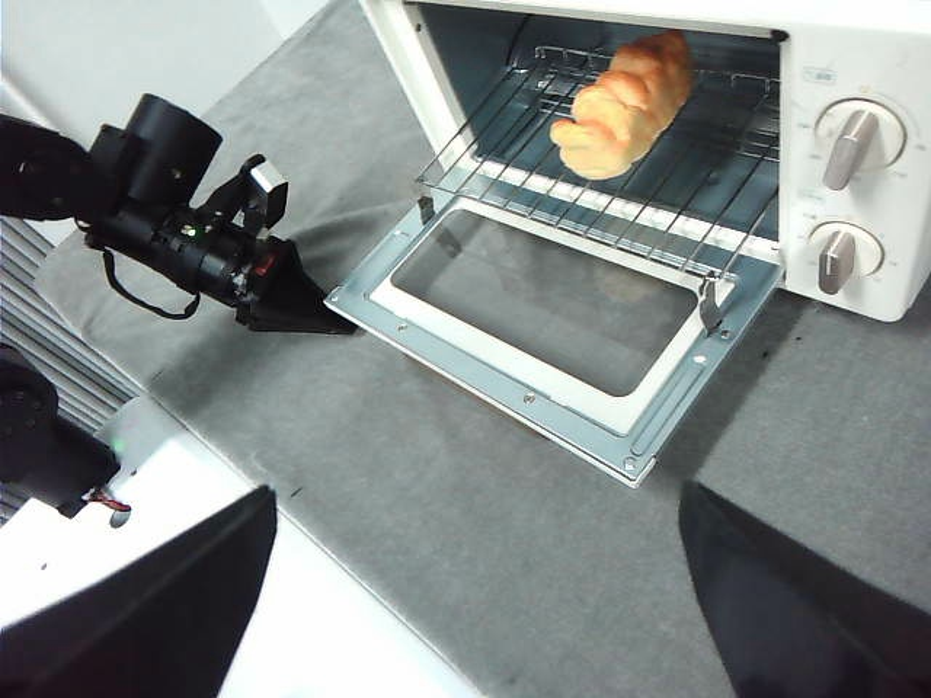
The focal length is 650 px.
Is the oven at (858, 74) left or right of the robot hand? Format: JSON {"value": "right"}
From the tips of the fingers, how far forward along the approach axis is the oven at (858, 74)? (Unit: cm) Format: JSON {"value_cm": 18.2}
